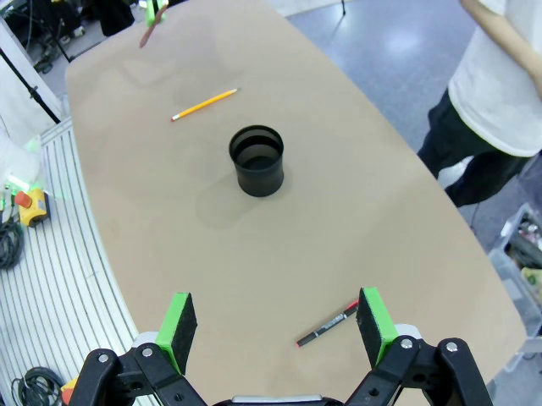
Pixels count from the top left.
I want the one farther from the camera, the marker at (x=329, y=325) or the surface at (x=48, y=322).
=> The surface at (x=48, y=322)
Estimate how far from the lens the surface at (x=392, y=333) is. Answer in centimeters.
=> 9.5 centimeters
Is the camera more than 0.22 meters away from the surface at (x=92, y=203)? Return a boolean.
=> True
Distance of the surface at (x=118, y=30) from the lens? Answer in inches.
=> 61.9 inches
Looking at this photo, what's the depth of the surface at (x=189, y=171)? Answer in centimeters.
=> 55.3 centimeters
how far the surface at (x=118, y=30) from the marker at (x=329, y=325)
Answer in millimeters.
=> 2066 millimeters
